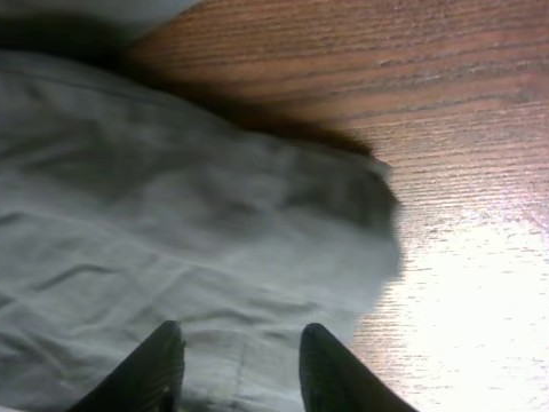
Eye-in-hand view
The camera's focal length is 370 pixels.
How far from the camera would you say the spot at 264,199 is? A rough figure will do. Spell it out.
one hundred sixty millimetres
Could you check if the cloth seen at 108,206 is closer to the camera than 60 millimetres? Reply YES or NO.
NO
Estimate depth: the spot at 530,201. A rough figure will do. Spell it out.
one hundred seventy millimetres
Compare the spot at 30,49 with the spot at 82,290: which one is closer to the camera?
the spot at 30,49
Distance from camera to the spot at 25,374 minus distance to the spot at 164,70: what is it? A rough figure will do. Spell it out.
forty millimetres
